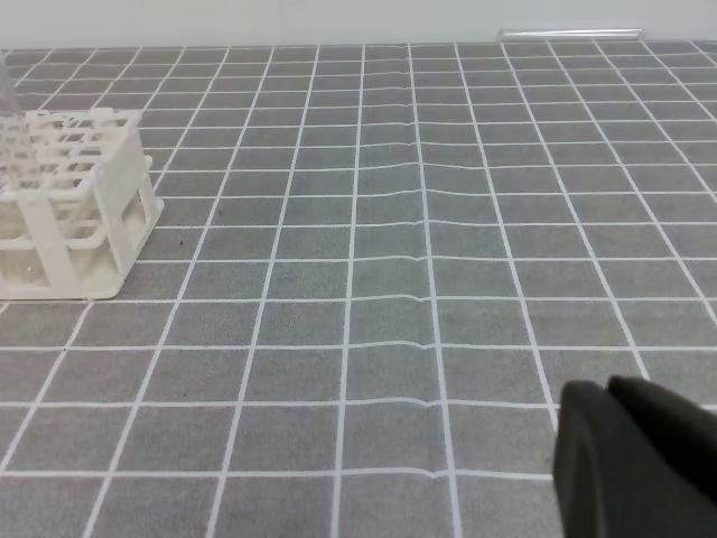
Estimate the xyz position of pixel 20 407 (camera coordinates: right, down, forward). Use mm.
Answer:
(-152, 55, 320)

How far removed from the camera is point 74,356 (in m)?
0.347

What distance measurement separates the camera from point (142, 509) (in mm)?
274

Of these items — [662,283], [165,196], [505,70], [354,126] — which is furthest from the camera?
[505,70]

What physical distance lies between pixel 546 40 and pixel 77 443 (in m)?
0.615

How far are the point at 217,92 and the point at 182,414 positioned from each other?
395mm

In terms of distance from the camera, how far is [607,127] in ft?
1.775

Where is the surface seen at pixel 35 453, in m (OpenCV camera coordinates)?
(-0.135, 0.072, 0.299)

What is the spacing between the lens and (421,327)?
13.93 inches

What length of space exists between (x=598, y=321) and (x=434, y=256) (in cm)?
10.0

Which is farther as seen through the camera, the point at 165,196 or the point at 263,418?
the point at 165,196

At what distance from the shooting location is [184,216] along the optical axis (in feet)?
1.487

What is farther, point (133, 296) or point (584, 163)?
point (584, 163)

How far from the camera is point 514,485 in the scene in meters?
0.275

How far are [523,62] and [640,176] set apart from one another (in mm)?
241

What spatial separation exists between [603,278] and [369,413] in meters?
0.165

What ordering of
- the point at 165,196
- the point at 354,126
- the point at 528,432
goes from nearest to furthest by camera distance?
the point at 528,432 → the point at 165,196 → the point at 354,126

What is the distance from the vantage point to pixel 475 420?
30.3cm

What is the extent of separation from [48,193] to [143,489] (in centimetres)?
15.8

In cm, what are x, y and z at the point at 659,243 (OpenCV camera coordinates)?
(18.6, -2.6, 40.8)

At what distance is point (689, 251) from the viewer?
0.400 metres

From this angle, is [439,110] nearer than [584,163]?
No

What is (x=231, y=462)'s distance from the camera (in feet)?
0.952
